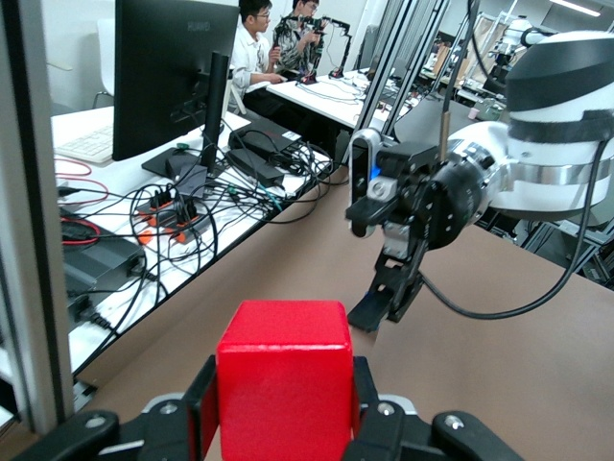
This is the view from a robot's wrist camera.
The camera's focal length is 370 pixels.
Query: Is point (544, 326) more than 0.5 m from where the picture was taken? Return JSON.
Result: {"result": true}
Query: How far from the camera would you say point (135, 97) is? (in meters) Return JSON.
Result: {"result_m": 0.783}
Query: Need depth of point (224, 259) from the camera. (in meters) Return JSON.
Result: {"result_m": 0.819}
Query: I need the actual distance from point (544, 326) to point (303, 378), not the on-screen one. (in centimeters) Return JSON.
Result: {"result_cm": 110.3}
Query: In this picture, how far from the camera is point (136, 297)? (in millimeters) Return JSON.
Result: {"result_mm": 647}
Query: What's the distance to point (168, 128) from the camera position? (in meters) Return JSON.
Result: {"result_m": 0.958}
